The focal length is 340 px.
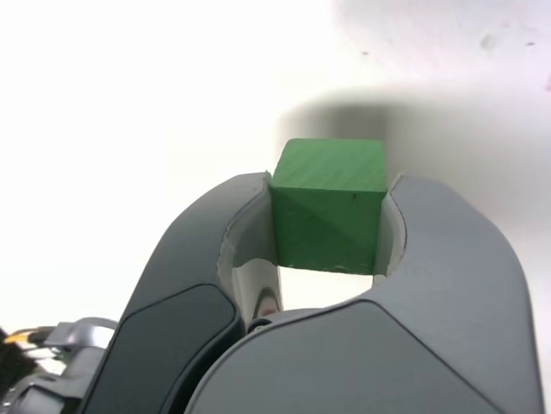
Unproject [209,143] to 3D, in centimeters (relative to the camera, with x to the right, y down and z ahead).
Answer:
(-4.4, -4.5, 23.7)

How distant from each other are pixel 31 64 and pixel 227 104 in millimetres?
134

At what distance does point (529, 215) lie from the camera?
0.758 ft

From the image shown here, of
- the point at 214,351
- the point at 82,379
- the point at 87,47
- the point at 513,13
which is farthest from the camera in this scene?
the point at 82,379

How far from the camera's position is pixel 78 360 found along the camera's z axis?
0.374m

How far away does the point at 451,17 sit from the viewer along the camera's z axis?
0.561 ft

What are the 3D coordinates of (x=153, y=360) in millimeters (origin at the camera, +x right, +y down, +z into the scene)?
(-22, 28, 62)

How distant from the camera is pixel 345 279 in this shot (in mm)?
296

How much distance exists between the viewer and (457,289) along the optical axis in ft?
0.211

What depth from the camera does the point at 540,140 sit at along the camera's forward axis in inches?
7.90

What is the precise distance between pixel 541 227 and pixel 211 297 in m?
0.260

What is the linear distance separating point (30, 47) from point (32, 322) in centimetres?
36.5

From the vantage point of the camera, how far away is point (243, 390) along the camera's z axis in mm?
53

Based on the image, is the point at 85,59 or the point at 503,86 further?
the point at 85,59

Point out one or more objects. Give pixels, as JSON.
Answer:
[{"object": "cube", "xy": [327, 206]}]

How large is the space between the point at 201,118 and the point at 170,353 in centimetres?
18.8

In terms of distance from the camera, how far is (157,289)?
0.248 ft

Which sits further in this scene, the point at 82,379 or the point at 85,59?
the point at 82,379
